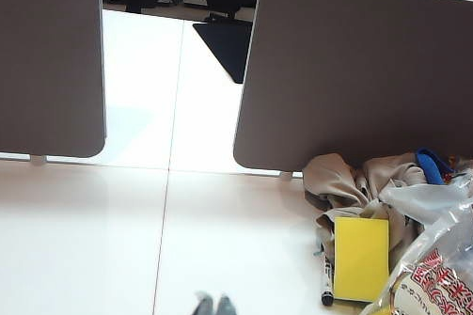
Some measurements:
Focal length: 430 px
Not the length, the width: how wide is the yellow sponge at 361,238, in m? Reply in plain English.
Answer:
The width of the yellow sponge at 361,238 is 0.066 meters.
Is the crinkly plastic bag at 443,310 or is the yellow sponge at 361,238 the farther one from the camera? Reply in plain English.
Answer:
Of the crinkly plastic bag at 443,310 and the yellow sponge at 361,238, the more distant from the viewpoint is the yellow sponge.
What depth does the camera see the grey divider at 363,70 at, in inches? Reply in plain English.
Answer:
Seen from the camera, the grey divider at 363,70 lies at a depth of 24.2 inches.
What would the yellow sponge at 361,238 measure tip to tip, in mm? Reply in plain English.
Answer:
The overall length of the yellow sponge at 361,238 works out to 101 millimeters.
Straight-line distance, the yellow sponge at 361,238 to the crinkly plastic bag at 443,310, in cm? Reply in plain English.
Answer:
The distance from the yellow sponge at 361,238 to the crinkly plastic bag at 443,310 is 12.8 centimeters.
